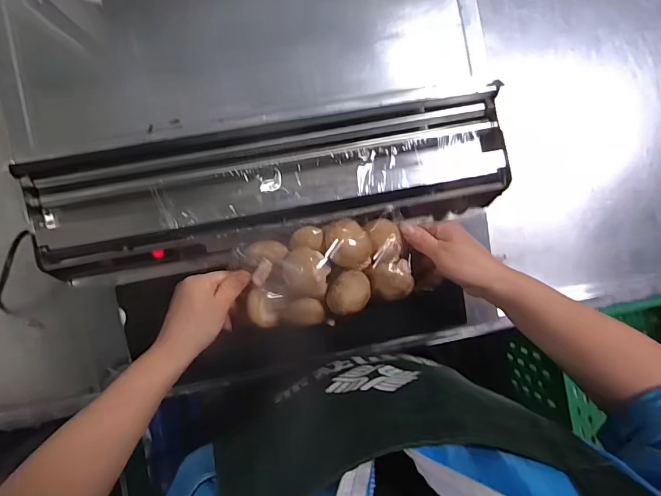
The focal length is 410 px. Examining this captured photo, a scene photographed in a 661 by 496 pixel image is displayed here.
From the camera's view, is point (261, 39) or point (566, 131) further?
point (566, 131)

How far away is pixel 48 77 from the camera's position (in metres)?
0.382

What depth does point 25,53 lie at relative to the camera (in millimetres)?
379

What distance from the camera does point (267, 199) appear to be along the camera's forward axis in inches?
15.76

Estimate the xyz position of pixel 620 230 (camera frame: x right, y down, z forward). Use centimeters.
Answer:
(43.9, -2.6, 63.6)

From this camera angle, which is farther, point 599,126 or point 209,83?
point 599,126

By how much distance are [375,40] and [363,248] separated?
0.708 ft

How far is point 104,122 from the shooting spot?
388 millimetres

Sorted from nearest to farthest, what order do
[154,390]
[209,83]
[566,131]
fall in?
[154,390] < [209,83] < [566,131]

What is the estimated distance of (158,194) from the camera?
1.278 feet

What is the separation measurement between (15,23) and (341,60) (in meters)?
0.315

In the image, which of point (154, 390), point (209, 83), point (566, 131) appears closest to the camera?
point (154, 390)

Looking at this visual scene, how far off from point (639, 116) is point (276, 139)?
563 mm

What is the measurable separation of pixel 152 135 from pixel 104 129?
0.047 meters

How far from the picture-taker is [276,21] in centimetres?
41.5

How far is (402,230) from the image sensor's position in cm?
43.3

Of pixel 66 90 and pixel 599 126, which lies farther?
pixel 599 126

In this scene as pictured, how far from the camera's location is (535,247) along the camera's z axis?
0.633 metres

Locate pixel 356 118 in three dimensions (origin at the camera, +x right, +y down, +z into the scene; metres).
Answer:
(0.026, -0.134, 0.422)

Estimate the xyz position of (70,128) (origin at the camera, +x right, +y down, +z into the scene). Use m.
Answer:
(-0.252, -0.116, 0.385)

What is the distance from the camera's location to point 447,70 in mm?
416

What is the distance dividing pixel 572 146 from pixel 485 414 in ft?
1.628

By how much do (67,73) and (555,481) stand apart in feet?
1.679
